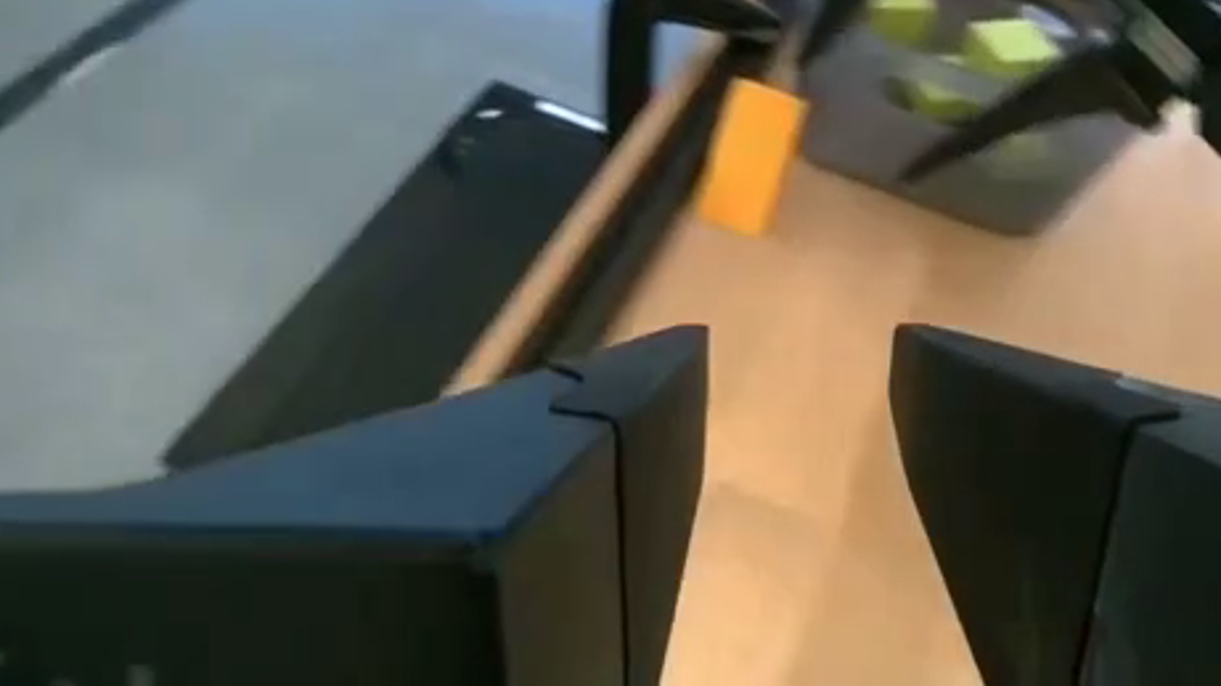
<question>how big is the orange block lengthwise
Tell me briefly.</question>
<answer>I make the orange block about 5.9 cm.</answer>
<question>Before I do anything, I need to know how wide the orange block is. Tell me briefly.</question>
<answer>It measures about 3.3 cm.</answer>
<question>depth from camera for the orange block
Tell me briefly.</question>
<answer>It's about 35.6 cm away.</answer>
